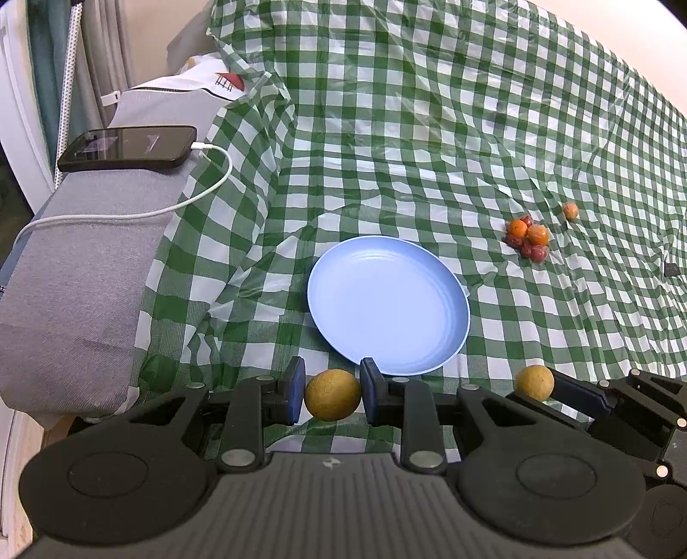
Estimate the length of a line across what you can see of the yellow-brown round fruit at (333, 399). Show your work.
Real size ≈ 2.1 cm
Edge pixels: (332, 369), (334, 421)
Apparent size = √((334 − 332)² + (421 − 369)²) = 52 px
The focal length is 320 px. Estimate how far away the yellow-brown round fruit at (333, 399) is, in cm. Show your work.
Distance from the camera = focal length × real size ÷ apparent size = 320 × 2.1 ÷ 52 = 12.9 cm
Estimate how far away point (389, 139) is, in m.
0.601
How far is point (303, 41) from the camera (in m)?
0.486
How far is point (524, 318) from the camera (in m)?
0.392
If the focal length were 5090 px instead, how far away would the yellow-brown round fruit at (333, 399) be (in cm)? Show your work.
Distance from the camera = focal length × real size ÷ apparent size = 5090 × 2.1 ÷ 52 = 205.6 cm
